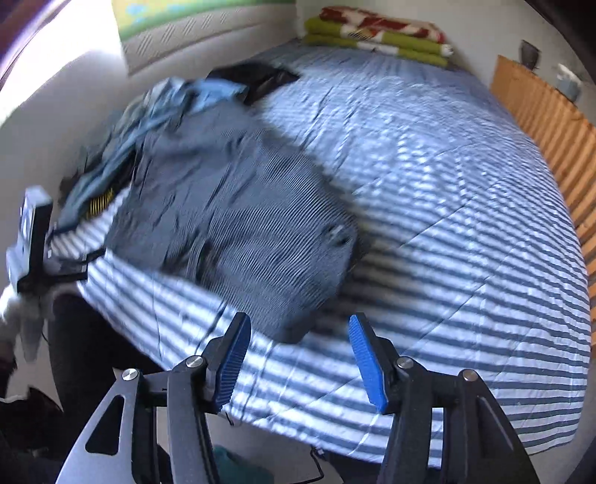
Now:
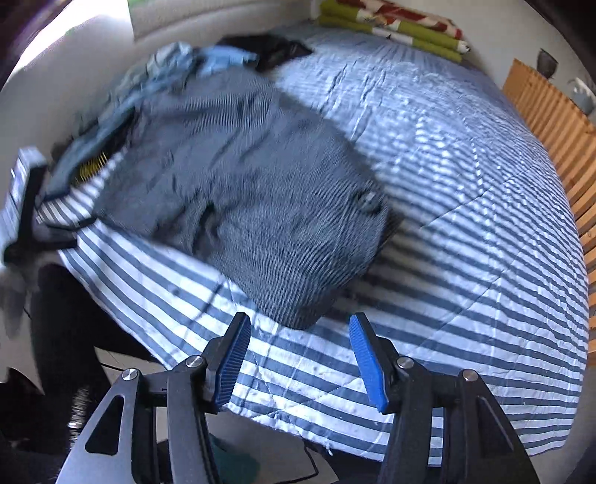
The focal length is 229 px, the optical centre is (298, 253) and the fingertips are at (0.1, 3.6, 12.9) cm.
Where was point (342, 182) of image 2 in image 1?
[316, 217]
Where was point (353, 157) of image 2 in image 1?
[326, 192]
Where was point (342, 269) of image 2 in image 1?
[317, 294]
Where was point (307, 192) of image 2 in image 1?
[287, 229]
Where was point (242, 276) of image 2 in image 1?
[239, 300]
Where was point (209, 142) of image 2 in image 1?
[204, 180]
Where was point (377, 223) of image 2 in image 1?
[344, 253]
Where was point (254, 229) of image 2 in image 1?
[245, 263]
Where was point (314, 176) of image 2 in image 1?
[293, 213]
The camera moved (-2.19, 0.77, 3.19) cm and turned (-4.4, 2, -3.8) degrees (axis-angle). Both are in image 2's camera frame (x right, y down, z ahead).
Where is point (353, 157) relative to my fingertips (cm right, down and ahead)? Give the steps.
In image 1: (326, 192)
Lens distortion: too large to triangulate
Estimated depth ≈ 18.1 cm
Right of the camera ≈ 4.7 cm
Down from the camera ≈ -8.3 cm
From the fingertips = (right, down, depth) - fingertips = (4.7, -8.3, 18.1) - (0.1, 3.6, 12.9) = (4.6, -11.9, 5.2) cm
Between the fingers? no
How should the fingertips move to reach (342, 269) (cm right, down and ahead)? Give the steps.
In image 1: (317, 294)
Lens distortion: small
Corrected for the turn = (317, 294) rotated by (4.4, -2, 3.8) degrees = (307, 277)
Disparity in x = 307 - 342 = -35 px
Pixels from centre = 307 - 298 = 9 px
Depth = (focal length × move right - pixels from centre × move ahead) / disparity = (229 × (-2.19) - 9 × 3.19) / (-35) = (-501.51 - 28.71) / (-35) = -530.22 / (-35) = 15.1 cm
Right of the camera = (x - centre x) × depth / focal length = (342 - 298) × 15.1 / 229 = 2.9 cm
Down from the camera = (y - centre y) × depth / focal length = (269 - 253) × 15.1 / 229 = 1.1 cm
From the fingertips = (right, down, depth) - fingertips = (2.9, 1.1, 15.1) - (0.1, 3.6, 12.9) = (2.8, -2.5, 2.2) cm
Between the fingers? no
